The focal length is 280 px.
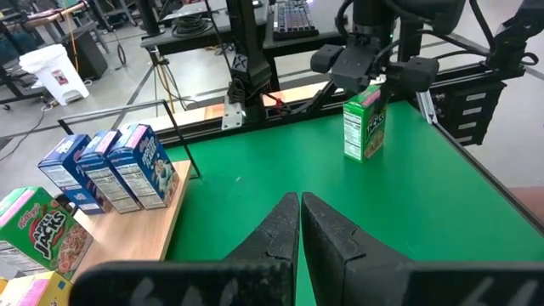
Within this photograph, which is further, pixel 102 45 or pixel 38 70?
pixel 102 45

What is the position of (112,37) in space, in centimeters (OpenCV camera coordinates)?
(-284.8, -207.3, 479.7)

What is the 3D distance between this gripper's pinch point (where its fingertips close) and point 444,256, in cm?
35.3

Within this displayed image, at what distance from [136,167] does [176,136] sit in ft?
0.981

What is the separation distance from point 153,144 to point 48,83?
356.9 cm

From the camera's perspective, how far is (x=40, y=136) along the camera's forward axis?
2.730 meters

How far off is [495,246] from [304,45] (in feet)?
2.656

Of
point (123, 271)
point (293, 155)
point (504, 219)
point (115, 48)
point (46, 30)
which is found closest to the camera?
point (123, 271)

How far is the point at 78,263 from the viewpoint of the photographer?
39.7 cm

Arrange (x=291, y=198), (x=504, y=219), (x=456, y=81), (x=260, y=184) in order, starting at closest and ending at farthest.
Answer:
(x=291, y=198) → (x=504, y=219) → (x=260, y=184) → (x=456, y=81)

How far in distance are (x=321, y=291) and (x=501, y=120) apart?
2217 millimetres

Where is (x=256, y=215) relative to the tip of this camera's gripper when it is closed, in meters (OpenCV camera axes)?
(-0.041, 0.083, 0.360)

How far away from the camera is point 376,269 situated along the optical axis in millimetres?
44

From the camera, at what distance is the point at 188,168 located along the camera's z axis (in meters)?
0.527

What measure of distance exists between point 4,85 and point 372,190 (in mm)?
5120

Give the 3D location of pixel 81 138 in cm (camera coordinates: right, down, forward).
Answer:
(-30.9, -2.7, 43.6)

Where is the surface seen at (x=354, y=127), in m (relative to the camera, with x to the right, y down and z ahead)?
(0.139, -0.048, 0.480)

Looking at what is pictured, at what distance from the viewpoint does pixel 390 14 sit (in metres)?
0.361

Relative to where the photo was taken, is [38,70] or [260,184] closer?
[260,184]

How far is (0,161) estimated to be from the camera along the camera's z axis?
8.096 feet

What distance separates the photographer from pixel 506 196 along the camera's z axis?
1.354ft

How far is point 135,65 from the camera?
12.760 feet

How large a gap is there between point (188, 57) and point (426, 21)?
3905 millimetres

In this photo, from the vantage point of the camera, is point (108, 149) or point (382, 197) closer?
point (108, 149)

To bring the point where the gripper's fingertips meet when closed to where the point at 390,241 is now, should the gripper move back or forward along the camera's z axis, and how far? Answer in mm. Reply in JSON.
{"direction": "forward", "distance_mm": 282}

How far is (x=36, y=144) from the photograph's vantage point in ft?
8.545

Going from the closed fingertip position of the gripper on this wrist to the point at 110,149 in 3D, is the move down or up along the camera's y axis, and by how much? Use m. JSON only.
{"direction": "up", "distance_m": 0.028}
